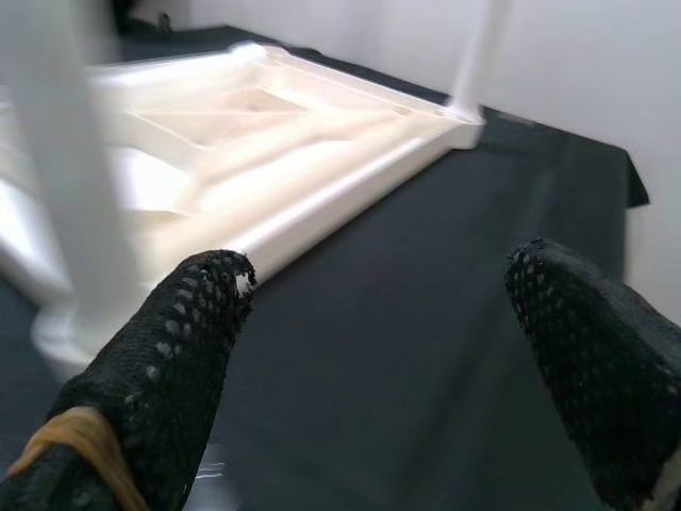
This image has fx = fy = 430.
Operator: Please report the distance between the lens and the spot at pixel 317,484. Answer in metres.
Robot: Approximately 0.200 m.
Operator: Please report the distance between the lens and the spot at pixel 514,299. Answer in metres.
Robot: Approximately 0.097 m.
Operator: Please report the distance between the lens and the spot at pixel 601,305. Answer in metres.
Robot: Approximately 0.070 m.
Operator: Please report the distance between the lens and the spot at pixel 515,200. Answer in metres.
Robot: Approximately 0.479 m.
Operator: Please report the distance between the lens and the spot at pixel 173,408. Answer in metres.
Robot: Approximately 0.064 m.
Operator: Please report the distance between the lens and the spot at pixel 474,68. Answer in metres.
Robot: Approximately 0.526 m.
